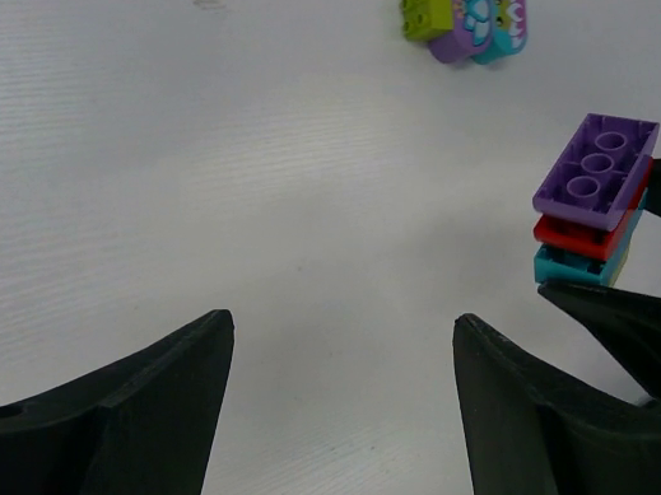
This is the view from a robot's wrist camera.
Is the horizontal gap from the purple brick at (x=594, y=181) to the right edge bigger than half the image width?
no
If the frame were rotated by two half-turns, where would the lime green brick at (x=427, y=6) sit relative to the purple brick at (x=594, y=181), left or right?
left
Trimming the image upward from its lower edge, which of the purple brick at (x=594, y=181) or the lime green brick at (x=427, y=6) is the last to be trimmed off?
the lime green brick
